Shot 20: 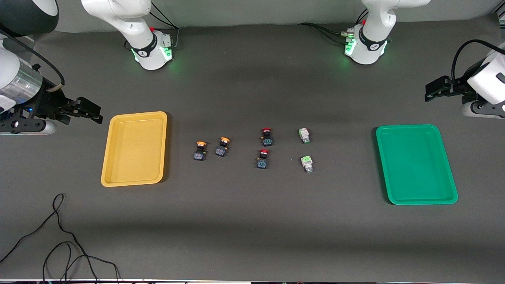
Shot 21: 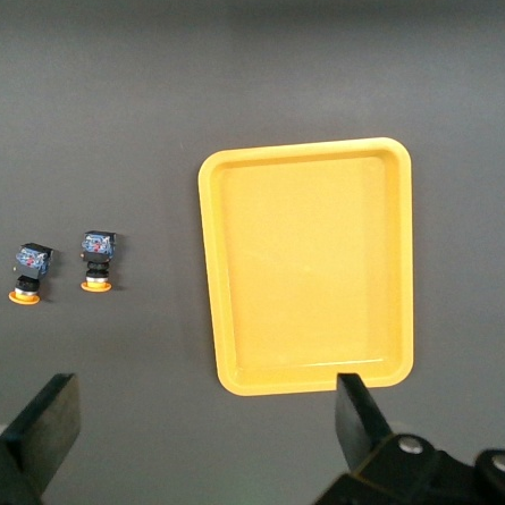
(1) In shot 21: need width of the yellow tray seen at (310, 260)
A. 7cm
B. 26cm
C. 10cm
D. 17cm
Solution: B
